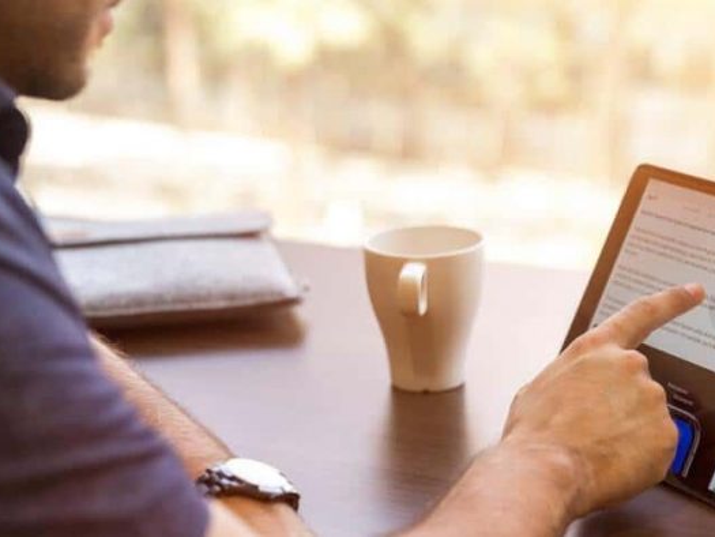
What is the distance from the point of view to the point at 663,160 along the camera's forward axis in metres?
2.38

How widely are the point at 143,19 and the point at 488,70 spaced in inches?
28.0

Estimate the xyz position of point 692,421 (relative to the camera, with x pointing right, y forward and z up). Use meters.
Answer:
(0.23, 0.89, -0.10)

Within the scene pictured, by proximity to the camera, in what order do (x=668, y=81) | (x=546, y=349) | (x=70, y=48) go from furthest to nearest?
(x=668, y=81) > (x=546, y=349) > (x=70, y=48)

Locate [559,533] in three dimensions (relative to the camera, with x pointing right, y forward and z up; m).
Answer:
(0.12, 0.81, -0.16)

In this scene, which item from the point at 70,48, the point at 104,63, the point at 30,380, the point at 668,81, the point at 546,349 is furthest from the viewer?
the point at 104,63

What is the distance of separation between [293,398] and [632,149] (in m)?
1.50

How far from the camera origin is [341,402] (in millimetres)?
1044

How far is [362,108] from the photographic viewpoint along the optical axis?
2.61 meters

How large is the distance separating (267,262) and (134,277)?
4.9 inches

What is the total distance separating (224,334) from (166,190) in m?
1.67

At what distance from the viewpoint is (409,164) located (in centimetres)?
263

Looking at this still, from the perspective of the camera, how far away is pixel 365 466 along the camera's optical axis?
37.4 inches

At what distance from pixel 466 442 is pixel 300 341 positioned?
24cm

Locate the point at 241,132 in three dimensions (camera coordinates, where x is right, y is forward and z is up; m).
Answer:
(-0.24, 2.74, 0.28)

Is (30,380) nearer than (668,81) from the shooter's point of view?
Yes

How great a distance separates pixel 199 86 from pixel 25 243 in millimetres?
2100

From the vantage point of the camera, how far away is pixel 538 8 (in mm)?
2340

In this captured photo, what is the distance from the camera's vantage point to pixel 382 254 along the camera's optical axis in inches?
40.1

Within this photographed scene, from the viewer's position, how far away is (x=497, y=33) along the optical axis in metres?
2.39

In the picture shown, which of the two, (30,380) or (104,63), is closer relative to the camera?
(30,380)

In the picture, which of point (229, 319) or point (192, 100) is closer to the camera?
point (229, 319)

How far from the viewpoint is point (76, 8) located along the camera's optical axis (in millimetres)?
863
